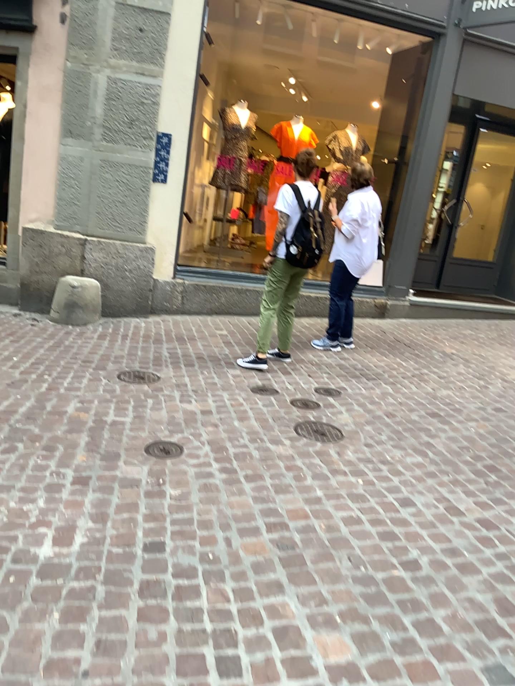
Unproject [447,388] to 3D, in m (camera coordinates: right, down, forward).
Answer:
(1.46, 0.41, 4.37)

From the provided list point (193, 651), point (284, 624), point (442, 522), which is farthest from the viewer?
point (442, 522)

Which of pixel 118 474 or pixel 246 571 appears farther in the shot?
pixel 118 474

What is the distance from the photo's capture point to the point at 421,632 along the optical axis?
182cm

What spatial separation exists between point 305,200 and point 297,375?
1303mm

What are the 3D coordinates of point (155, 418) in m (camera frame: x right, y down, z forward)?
(-0.59, 0.48, 3.34)

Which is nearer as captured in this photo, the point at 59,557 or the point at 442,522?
the point at 59,557

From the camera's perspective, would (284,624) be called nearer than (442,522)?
Yes

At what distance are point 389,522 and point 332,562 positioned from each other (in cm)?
42

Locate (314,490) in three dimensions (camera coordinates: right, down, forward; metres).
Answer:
(0.27, 0.72, 2.66)

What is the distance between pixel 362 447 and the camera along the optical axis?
3197 millimetres

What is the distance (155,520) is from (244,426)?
1.12m

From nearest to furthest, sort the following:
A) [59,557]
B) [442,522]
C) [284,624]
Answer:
[284,624], [59,557], [442,522]

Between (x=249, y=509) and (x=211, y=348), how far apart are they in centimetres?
248

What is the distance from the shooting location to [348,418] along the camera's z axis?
363 cm

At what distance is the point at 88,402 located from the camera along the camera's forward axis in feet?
11.4

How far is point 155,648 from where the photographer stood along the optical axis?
1.65m

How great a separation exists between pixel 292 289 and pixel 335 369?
29.1 inches

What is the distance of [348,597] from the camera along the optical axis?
76.9 inches

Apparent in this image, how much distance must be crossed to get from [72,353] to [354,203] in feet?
8.45

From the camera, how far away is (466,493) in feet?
9.09

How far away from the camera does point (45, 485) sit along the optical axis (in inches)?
98.2

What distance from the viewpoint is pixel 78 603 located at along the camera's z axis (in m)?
1.80
